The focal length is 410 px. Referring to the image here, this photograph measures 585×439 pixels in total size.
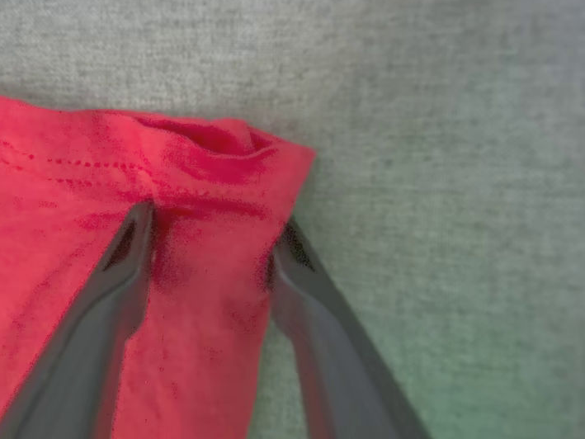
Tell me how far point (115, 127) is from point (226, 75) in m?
0.031

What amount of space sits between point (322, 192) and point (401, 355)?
0.042 metres

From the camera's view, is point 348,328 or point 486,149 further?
point 486,149

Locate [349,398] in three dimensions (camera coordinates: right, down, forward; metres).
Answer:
(0.008, 0.028, 0.068)

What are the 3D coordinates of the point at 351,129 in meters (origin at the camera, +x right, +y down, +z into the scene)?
(0.013, -0.021, 0.096)

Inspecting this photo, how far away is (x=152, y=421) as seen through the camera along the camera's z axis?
0.348ft

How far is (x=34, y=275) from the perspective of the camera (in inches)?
4.00

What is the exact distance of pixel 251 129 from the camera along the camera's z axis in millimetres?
95

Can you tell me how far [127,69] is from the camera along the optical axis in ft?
0.308

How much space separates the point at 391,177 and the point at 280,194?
0.082ft

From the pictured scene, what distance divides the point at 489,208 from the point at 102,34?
10.1 cm

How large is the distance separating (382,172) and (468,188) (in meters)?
0.018

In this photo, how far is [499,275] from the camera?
0.329 feet

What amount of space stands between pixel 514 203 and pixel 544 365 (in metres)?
0.037

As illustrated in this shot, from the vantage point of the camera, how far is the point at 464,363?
10.3 centimetres

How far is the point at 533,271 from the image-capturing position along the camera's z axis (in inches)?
3.95

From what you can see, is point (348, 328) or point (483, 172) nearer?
point (348, 328)

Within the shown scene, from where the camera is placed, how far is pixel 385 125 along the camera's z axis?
9.6 cm

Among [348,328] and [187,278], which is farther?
[187,278]

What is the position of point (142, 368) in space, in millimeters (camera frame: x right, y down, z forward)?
(-40, 40, 104)

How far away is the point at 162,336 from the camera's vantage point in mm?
103
